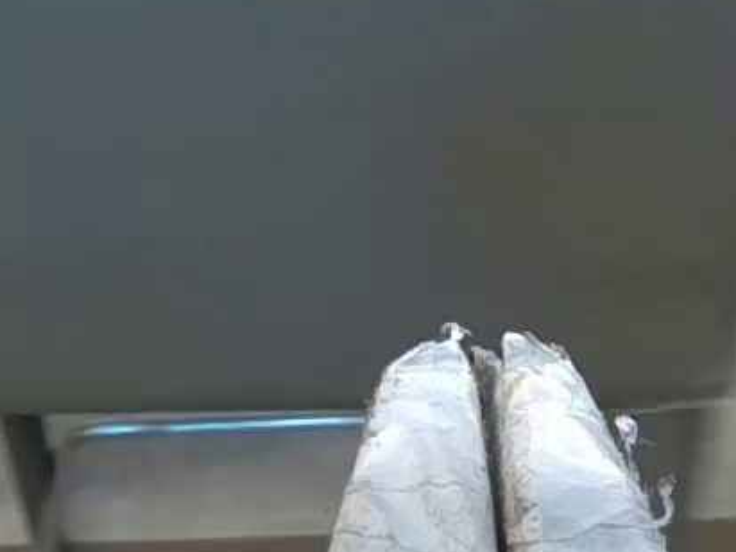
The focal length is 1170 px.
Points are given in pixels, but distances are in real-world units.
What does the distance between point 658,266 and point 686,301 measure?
1.6 centimetres

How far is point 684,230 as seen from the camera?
0.325 m

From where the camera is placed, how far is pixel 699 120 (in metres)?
0.307

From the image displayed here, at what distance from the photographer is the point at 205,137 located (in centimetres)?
30.6

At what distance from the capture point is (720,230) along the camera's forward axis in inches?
12.82

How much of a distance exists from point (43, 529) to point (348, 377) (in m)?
0.575

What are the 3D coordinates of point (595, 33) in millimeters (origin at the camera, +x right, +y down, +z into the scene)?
(56, -58, 293)

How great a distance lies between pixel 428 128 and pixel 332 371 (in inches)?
3.27

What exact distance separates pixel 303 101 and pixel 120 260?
2.74 inches

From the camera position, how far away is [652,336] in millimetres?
345

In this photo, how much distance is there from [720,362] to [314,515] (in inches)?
28.66

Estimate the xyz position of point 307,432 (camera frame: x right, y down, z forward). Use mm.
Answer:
(-57, 155, 1133)

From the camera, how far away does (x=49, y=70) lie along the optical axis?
0.969ft

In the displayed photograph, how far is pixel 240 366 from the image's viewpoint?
0.348 metres

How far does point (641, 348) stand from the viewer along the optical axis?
34.7 cm

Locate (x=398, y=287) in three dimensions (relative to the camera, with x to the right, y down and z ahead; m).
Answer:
(0.009, 0.004, 0.333)

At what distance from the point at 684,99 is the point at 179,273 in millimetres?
142

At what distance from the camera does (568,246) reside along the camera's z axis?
0.327 metres
